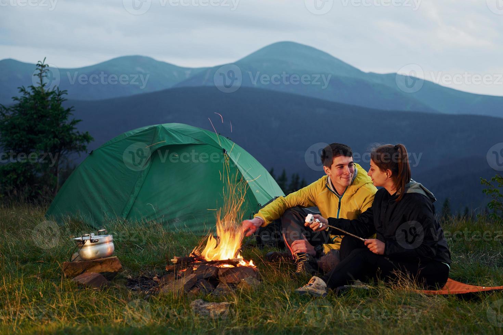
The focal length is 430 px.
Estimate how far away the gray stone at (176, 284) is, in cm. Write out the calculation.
Opposite edges: (160, 292), (197, 277)
True size ~ 33.8 cm
Apparent size = sqrt((197 - 160)**2 + (292 - 277)**2) = 40 px
Depth = focal length * true size / apparent size = 430 * 33.8 / 40 = 363.3 cm
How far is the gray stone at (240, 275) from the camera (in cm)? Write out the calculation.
Opposite edges: (218, 277), (258, 272)
True size ~ 35.9 cm
Apparent size = sqrt((258 - 218)**2 + (277 - 272)**2) = 40 px
Depth = focal length * true size / apparent size = 430 * 35.9 / 40 = 385.9 cm
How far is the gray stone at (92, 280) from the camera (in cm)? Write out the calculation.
Opposite edges: (72, 280), (108, 280)
True size ~ 32.1 cm
Apparent size = 108 - 72 = 36 px
Depth = focal length * true size / apparent size = 430 * 32.1 / 36 = 383.4 cm
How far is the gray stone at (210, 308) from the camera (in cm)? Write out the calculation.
Opposite edges: (190, 306), (229, 311)
True size ~ 30.5 cm
Apparent size = sqrt((229 - 190)**2 + (311 - 306)**2) = 39 px
Depth = focal length * true size / apparent size = 430 * 30.5 / 39 = 336.3 cm
